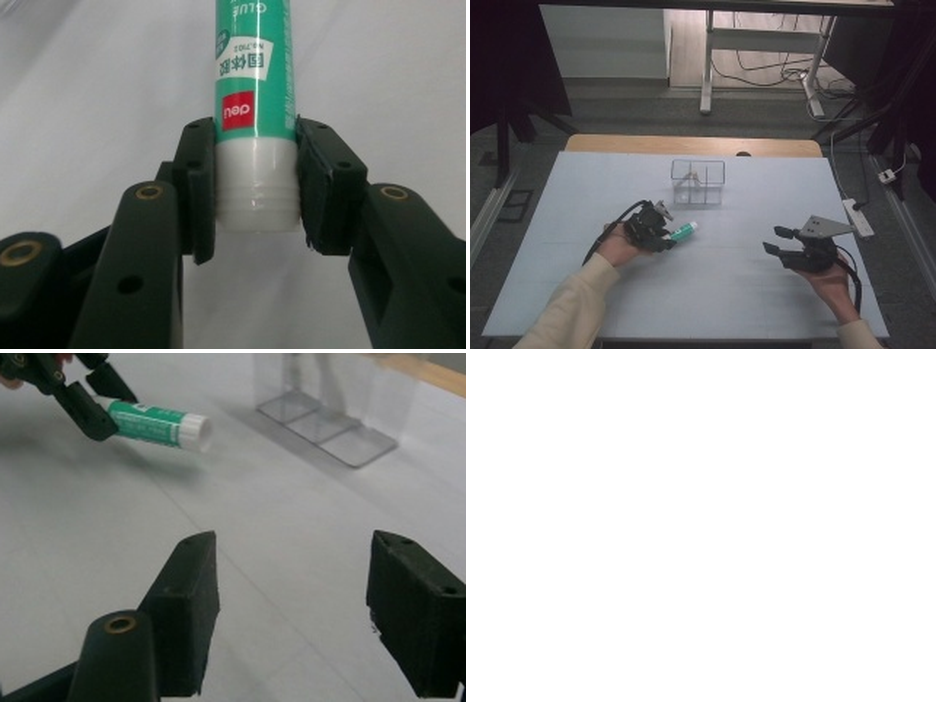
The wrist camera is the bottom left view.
The real-world length of the glue stick at pixel x=157, y=421 comes to approximately 6.9 cm.
The glue stick at pixel x=157, y=421 has a depth from the camera of 24.9 cm.
Weighing the box at pixel x=326, y=421 against the bare worktop at pixel x=31, y=547 for camera distance, the nearer is the bare worktop.
Measured across, the glue stick at pixel x=157, y=421 comes to 2.4 cm.
